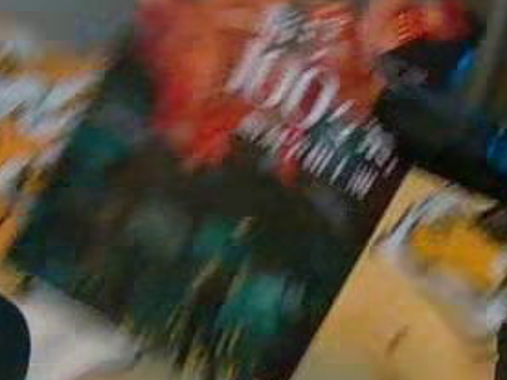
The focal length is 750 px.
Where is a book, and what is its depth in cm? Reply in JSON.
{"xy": [226, 175], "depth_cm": 34.5}
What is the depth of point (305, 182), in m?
0.339
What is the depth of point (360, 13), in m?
0.337
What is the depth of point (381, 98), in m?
0.333
